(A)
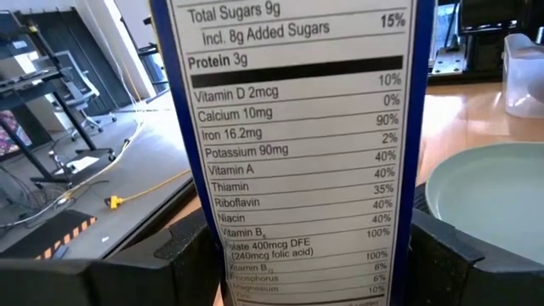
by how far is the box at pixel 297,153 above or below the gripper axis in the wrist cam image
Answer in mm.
35 mm up
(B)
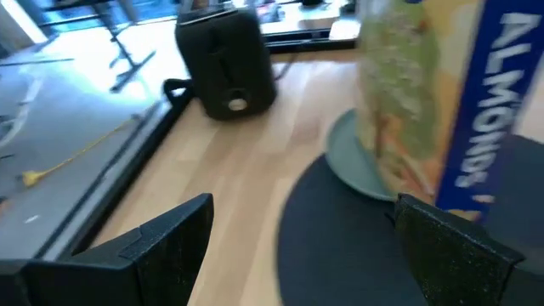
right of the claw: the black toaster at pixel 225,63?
no
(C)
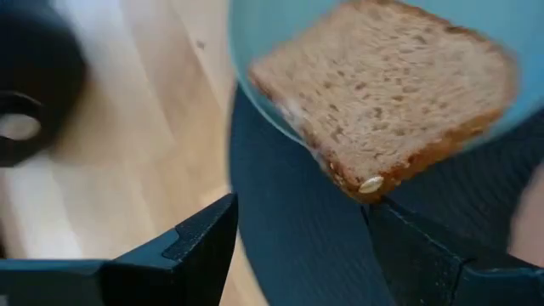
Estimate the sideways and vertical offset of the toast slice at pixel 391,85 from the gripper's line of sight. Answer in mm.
37 mm to the right, 44 mm up
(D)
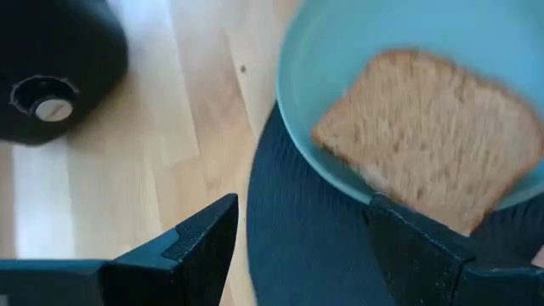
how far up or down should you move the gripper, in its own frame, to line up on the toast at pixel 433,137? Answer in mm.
13 mm up
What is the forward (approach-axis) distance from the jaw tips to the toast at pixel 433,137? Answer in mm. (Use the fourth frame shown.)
49 mm
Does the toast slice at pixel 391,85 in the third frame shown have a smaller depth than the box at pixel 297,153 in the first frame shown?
no
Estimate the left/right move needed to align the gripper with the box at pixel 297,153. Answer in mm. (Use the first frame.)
5 mm to the left
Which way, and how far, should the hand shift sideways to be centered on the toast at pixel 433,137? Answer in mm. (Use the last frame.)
78 mm to the right
